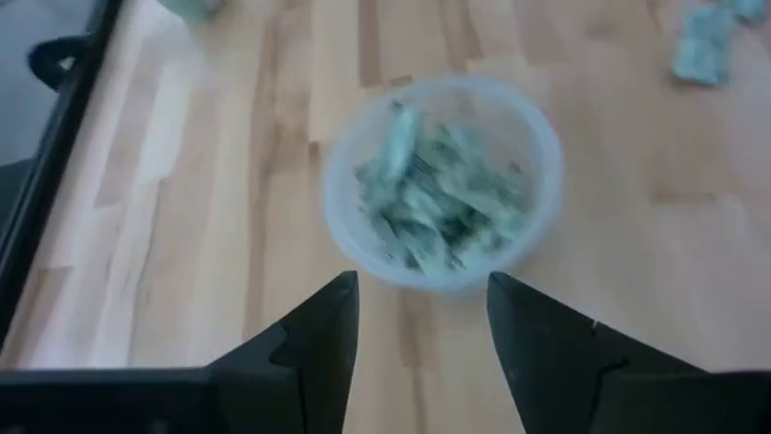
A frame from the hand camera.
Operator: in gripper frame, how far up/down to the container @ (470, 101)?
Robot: Up 45 mm
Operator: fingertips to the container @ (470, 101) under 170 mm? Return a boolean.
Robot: True
